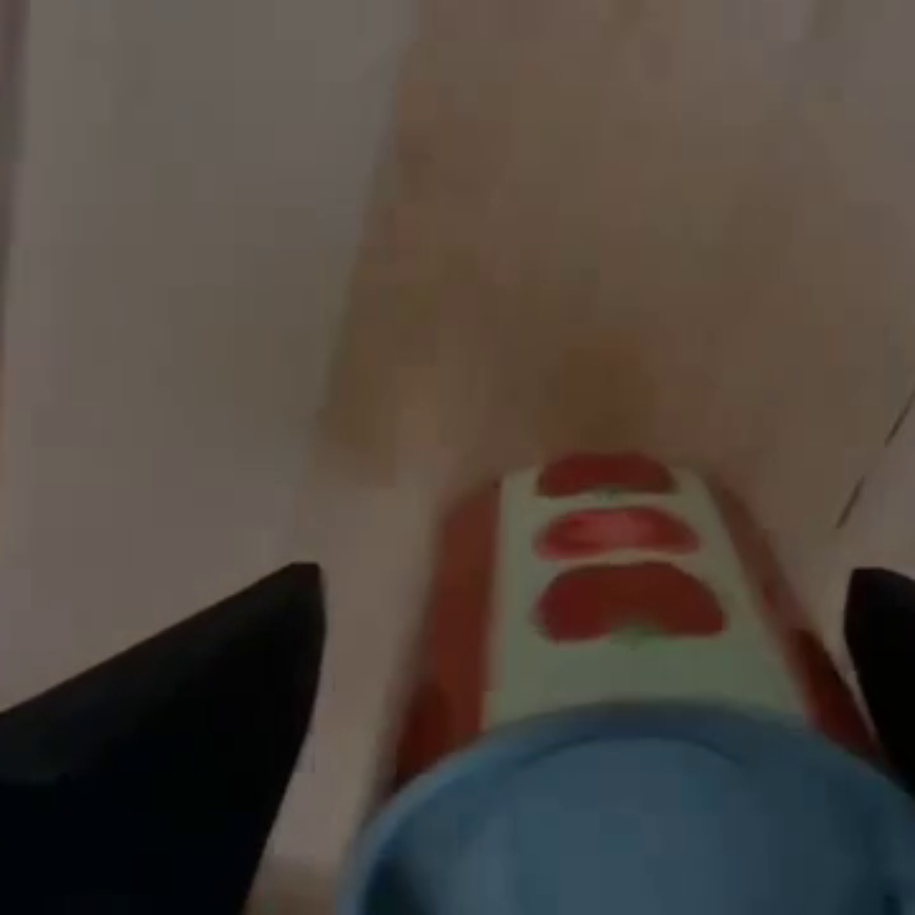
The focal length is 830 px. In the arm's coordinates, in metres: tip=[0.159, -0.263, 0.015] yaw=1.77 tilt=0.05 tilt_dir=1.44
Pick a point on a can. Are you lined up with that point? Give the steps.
Can: at (634, 687)
Where the gripper would land: (600, 609)
Gap right in the image ~ -0.002 m
Gap up in the image ~ 0.011 m, after correcting for the viewing angle (in raw pixels, the point is below the landing spot)
Image right, in the arm's axes = (cos(yaw), sin(yaw)) = (cos(1.77), sin(1.77)) = (-0.198, 0.980)
Image up, in the arm's axes = (-sin(yaw), cos(yaw)) = (-0.980, -0.198)
Move = gap right * image right + gap up * image up = -0.002 * (-0.198, 0.980) + 0.011 * (-0.980, -0.198) = (-0.010, -0.004) m
Goal = tip + move = (0.159, -0.263) + (-0.010, -0.004) = (0.149, -0.267) m
Distance to move = sqrt((-0.010)**2 + (-0.004)**2) = 0.011 m
Lined up (within 0.02 m)? 0.011 < 0.02, so yes
